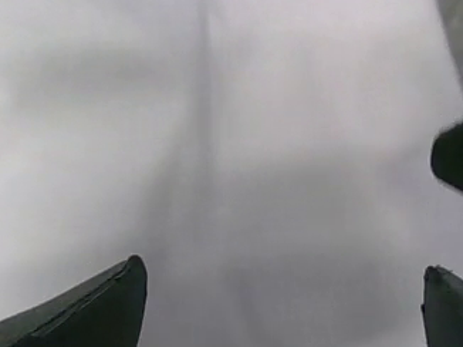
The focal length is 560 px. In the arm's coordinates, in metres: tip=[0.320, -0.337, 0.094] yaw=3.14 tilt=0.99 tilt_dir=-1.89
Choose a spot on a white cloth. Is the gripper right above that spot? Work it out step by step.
White cloth: at (182, 66)
Where the gripper would land: (205, 260)
Error right in the image: about -0.011 m
Error up in the image: about 0.076 m
Image right, in the arm's axes = (cos(yaw), sin(yaw)) = (cos(3.14), sin(3.14)) = (-1.000, 0.002)
Image up, in the arm's axes = (-sin(yaw), cos(yaw)) = (-0.002, -1.000)
Move = error right * image right + error up * image up = -0.011 * (-1.000, 0.002) + 0.076 * (-0.002, -1.000) = (0.011, -0.076) m
Target = tip + move = (0.320, -0.337) + (0.011, -0.076) = (0.331, -0.413) m
Distance to move = sqrt(0.011^2 + (-0.076)^2) = 0.077 m
Lined up (within 0.02 m)? 0.077 >= 0.02, so no
